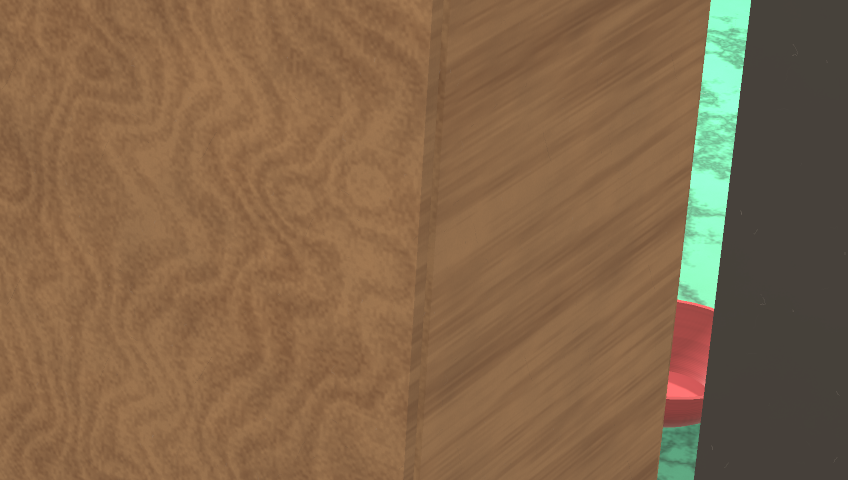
Question: From the camera, how far is point (x=604, y=377)?
Answer: 1.42 meters.

Question: Work out how far point (x=288, y=414) is from point (x=806, y=54).
Answer: 0.29 meters.

Question: Tell me how far it is between point (x=256, y=137) and point (x=122, y=425).
Answer: 0.20 meters.

Question: Quick one: point (x=700, y=170) or point (x=437, y=66), which is farther out from the camera?
Answer: Point (x=700, y=170).

Question: Quick one: depth of point (x=806, y=54)?
Answer: 1.27 meters.

Question: camera to point (x=256, y=137) distance pls
Answer: 1.25 meters.

Question: Report the depth value at point (x=122, y=425).
Answer: 1.37 meters.

Question: Point (x=288, y=414) is how far from the camera?
Answer: 1.30 meters.

